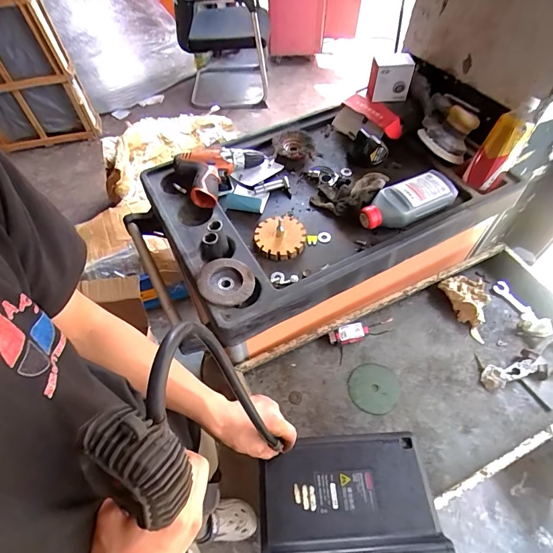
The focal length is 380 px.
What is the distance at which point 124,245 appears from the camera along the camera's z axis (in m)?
1.35

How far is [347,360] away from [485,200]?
37.1 centimetres

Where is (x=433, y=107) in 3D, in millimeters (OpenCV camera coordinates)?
(290, -313, 696)

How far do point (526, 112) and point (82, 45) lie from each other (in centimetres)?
201.9

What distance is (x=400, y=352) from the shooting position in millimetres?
720

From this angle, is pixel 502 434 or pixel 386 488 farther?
pixel 502 434

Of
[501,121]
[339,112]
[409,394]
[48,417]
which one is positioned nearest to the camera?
[48,417]

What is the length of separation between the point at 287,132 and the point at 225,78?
1.84m

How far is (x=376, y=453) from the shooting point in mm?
571

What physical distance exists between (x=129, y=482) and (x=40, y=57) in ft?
6.34

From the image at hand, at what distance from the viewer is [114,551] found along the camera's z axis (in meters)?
0.29

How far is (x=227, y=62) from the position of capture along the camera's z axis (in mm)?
2237

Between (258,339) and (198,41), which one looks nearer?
(258,339)

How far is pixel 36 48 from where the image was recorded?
1548 millimetres

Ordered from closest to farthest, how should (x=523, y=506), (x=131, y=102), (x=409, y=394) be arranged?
(x=409, y=394)
(x=523, y=506)
(x=131, y=102)

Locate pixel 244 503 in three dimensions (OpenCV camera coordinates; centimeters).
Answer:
(-9.3, 66.5, 110.2)

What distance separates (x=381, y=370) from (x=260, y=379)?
0.745 ft

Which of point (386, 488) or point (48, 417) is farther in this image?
point (386, 488)

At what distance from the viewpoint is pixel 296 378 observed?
70.8 cm

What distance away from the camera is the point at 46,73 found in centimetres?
162.1

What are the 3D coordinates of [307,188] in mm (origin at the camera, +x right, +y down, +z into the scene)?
(59, -170, 723)

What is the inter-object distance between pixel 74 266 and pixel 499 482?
50.48 inches

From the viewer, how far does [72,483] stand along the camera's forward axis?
27.7 cm
